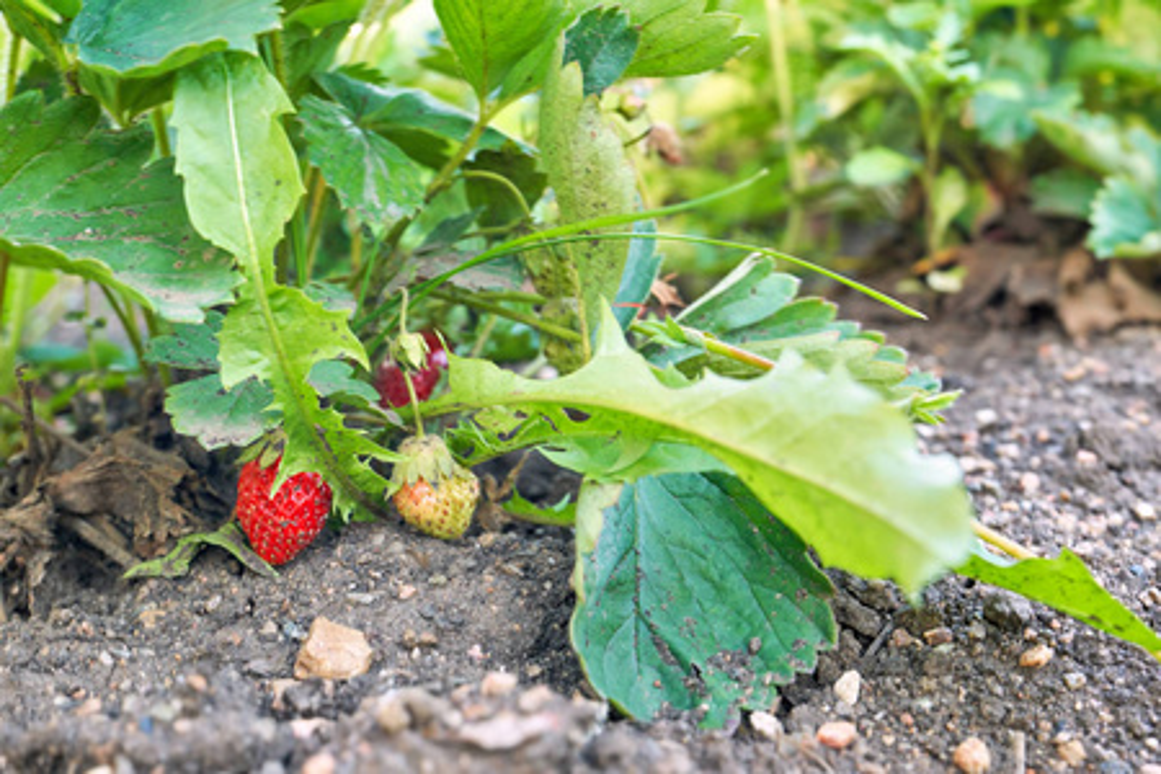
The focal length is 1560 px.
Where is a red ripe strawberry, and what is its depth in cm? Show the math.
Position in the image: (279, 512)
Edge pixels: (251, 460), (303, 548)
Size in the image = √((303 - 251)² + (548 - 460)²) = 102 px
Actual size ≈ 2.7 cm
Distance from the camera = focal length × actual size / size in the image = 1560 × 2.7 / 102 = 41.3 cm
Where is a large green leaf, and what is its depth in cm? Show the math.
Position in the image: (770, 447)
Edge pixels: (455, 359), (966, 519)
Size in the image = √((966 - 455)² + (519 - 359)²) = 535 px
Actual size ≈ 11.8 cm
Distance from the camera = focal length × actual size / size in the image = 1560 × 11.8 / 535 = 34.4 cm
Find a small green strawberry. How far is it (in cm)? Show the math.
Position in the image: (434, 488)
Edge pixels: (411, 439), (455, 537)
Size in the image = √((455 - 411)² + (537 - 439)²) = 107 px
Actual size ≈ 2.9 cm
Distance from the camera = focal length × actual size / size in the image = 1560 × 2.9 / 107 = 42.3 cm
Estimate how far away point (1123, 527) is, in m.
0.474
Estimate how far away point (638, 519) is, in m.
0.419
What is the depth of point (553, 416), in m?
0.402
